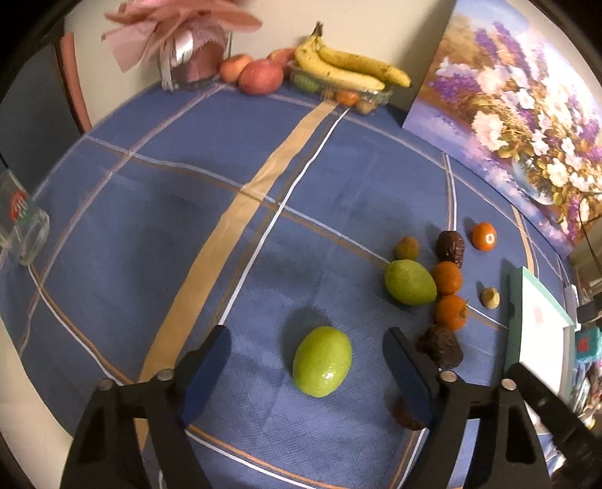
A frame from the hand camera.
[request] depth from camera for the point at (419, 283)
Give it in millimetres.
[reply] ~174 millimetres.
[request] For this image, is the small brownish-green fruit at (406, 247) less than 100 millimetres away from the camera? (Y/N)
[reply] N.
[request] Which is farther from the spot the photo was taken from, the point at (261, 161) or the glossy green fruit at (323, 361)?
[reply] The point at (261, 161).
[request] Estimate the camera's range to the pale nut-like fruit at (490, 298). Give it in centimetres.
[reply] ~20.3 centimetres.
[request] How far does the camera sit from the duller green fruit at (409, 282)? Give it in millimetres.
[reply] ~173 millimetres.
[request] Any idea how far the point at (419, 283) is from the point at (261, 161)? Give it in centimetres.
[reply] ~20.4 centimetres.
